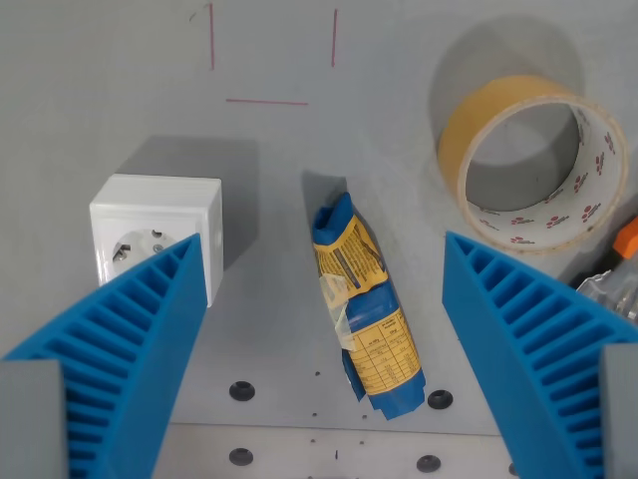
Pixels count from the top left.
> Find the real distance, not the image one, between the white socket box seen at (159, 230) and the point seen at (364, 314). Report lengths in inches. Format: JSON
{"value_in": 5.2}
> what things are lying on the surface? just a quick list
white socket box, crumpled blue and yellow wrapper-like item, roll of tape, partly visible clear and orange item
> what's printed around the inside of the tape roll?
it has small dark red logos repeated around a pale inner surface.
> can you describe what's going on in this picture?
a gripper with two ribbed blue fingers is over a grey work surface. between the fingers is a crumpled blue and yellow item with printed text, with a white socket box to the left and a roll of tape to the right. there are a few red lines on the surface and some dark round holes near the bottom.
> how far away is the spot at pixel (620, 241) from the camera in this shot
Report lengths in inches. Format: JSON
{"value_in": 14.4}
> How much distance separates the camera from the spot at pixel (408, 216)? Report lengths in inches. Format: JSON
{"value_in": 14.4}
> Camera-wise, the white socket box seen at (159, 230) or the spot at pixel (395, 453), which is closer? Format: JSON
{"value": "white socket box seen at (159, 230)"}
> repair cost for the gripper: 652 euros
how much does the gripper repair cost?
652 euros
